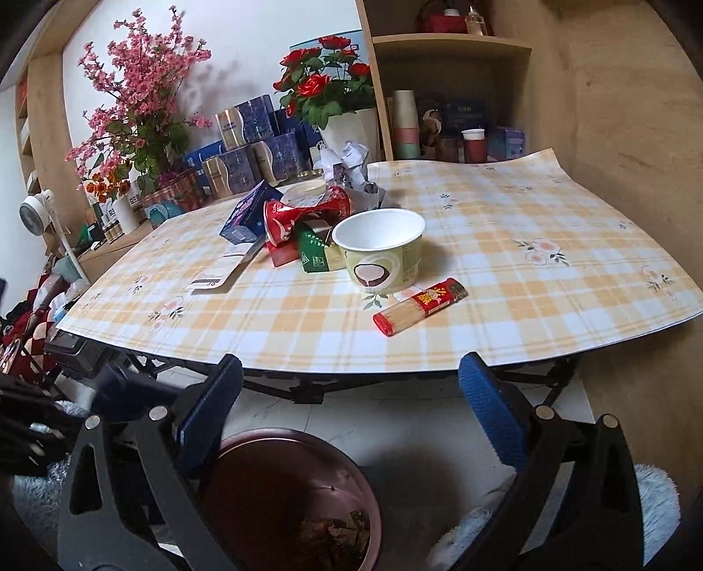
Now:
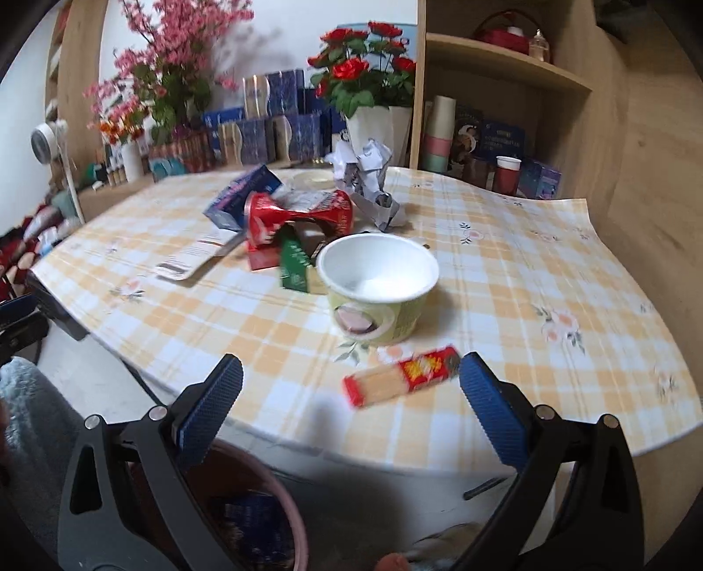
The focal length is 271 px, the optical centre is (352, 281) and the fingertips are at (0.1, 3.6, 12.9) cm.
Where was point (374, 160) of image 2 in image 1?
[355, 158]
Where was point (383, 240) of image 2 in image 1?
[378, 213]
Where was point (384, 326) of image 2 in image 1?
[394, 271]
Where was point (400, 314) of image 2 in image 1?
[404, 258]
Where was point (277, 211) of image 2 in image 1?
[291, 210]
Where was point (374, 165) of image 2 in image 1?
[356, 162]
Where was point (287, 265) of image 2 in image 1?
[306, 252]
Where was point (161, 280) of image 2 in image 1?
[197, 295]
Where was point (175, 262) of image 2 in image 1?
[207, 276]
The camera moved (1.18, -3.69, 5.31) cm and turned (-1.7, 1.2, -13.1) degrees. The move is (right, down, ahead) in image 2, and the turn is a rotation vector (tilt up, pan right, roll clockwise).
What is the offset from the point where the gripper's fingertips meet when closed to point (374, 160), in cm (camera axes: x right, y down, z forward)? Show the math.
Same point in image 1: (355, 158)
Lens distortion: small
Without the rotation = (355, 158) rotated by (1.7, -1.2, 13.1) degrees = (378, 152)
Shift in y = 152 - 160 = -8 px, too small to triangulate
Estimated depth: about 31.3 cm
Right of the camera: about 2.8 cm
Down from the camera: about -15.1 cm
Offset = (right, down, depth) - fingertips = (2.8, -15.1, 31.3) - (0.1, 3.6, 12.9) = (2.7, -18.7, 18.4) cm
If I closed now, would that point be between the fingertips? no
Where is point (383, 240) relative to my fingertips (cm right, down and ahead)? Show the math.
Same point in image 1: (378, 213)
Lens distortion: small
Without the rotation = (378, 213) rotated by (1.7, -1.2, 13.1) degrees = (388, 212)
Shift in y = 212 - 240 = -28 px
Pixels from centre = 212 - 281 = -69 px
Depth = (focal length * move down - pixels from centre * move ahead) / shift = (271 * (-3.69) - (-69) * 5.31) / (-28) = (-999.99 - (-366.39)) / (-28) = -633.6 / (-28) = 22.6 cm
Right of the camera = (x - centre x) * depth / focal length = (383 - 352) * 22.6 / 271 = 2.6 cm
Down from the camera = (y - centre y) * depth / focal length = (240 - 281) * 22.6 / 271 = -3.4 cm
Offset = (right, down, depth) - fingertips = (2.6, -3.4, 22.6) - (0.1, 3.6, 12.9) = (2.5, -7.0, 9.7) cm
If I closed now, would that point be between the fingertips? no
